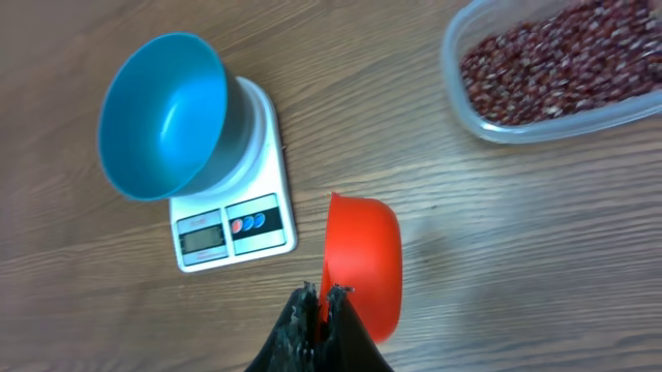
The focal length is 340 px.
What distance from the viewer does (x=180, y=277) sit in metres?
0.411

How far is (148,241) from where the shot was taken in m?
0.441

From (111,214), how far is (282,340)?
1.681 ft

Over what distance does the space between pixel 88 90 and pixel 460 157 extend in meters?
0.585

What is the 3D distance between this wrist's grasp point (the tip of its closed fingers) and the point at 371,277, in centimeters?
1.9

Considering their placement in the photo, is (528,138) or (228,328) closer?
(528,138)

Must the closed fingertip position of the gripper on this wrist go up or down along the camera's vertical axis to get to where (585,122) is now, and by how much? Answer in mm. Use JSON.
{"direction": "up", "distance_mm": 75}

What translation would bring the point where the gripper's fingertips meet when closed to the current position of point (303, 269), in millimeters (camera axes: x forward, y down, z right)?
(256, 54, -26)

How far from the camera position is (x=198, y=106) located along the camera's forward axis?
385mm

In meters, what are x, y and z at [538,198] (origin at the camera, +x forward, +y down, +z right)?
(0.280, 0.012, 0.176)

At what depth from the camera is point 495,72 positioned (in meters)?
0.265

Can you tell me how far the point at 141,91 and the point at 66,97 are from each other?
31.3 cm

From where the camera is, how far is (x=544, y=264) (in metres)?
0.271

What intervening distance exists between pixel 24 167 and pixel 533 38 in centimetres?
76.9

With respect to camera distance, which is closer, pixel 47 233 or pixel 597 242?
pixel 597 242

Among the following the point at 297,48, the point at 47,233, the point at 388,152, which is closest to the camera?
the point at 388,152

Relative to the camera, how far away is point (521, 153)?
0.291 meters

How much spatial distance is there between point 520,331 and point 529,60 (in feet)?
0.707

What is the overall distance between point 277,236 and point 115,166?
0.183 meters

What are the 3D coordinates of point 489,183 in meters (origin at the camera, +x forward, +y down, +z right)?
(0.297, -0.001, 0.143)

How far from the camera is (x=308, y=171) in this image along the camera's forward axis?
0.368m

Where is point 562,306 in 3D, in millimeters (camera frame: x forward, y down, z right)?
(262, 97, 184)

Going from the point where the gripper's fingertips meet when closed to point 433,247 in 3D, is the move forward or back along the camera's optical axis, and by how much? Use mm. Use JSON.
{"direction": "forward", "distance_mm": 211}

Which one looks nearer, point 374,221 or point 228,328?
point 374,221

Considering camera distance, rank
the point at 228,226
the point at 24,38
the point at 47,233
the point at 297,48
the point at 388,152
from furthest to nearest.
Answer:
the point at 24,38 → the point at 47,233 → the point at 297,48 → the point at 228,226 → the point at 388,152

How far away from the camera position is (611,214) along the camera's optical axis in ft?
0.852

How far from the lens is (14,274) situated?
0.540 metres
